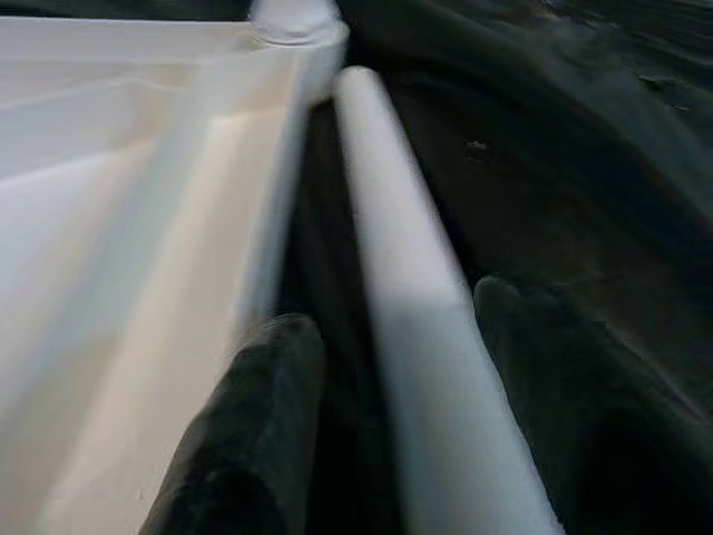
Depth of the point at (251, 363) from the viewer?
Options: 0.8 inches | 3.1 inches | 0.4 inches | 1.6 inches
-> 3.1 inches
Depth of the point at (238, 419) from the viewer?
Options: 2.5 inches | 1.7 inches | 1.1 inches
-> 2.5 inches
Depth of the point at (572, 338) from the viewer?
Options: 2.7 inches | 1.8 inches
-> 2.7 inches
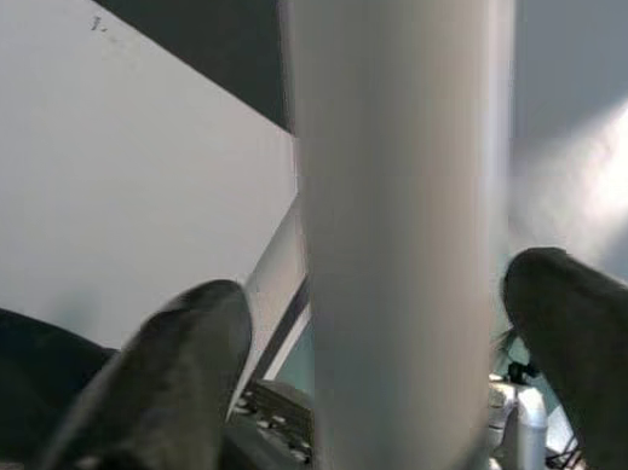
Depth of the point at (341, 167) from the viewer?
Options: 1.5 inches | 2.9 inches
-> 2.9 inches
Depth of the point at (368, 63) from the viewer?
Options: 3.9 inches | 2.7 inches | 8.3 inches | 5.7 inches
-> 2.7 inches
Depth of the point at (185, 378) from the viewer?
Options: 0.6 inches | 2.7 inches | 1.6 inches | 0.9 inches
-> 2.7 inches
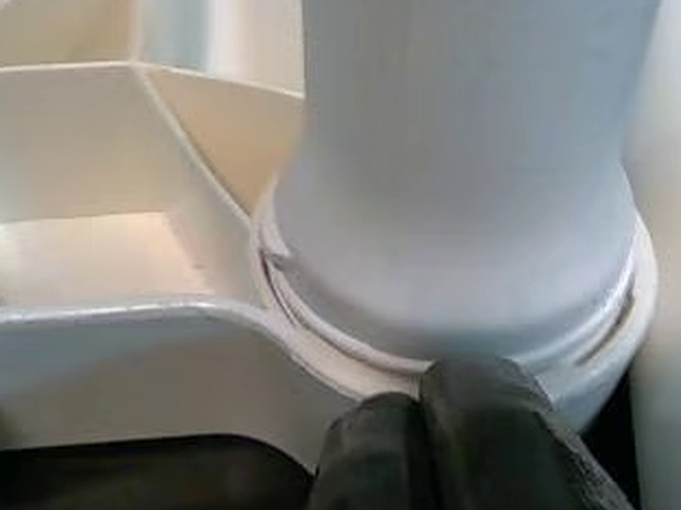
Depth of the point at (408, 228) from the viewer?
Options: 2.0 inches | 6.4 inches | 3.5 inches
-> 3.5 inches
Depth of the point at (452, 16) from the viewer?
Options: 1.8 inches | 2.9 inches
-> 2.9 inches
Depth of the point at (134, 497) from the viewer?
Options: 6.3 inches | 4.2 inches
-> 4.2 inches
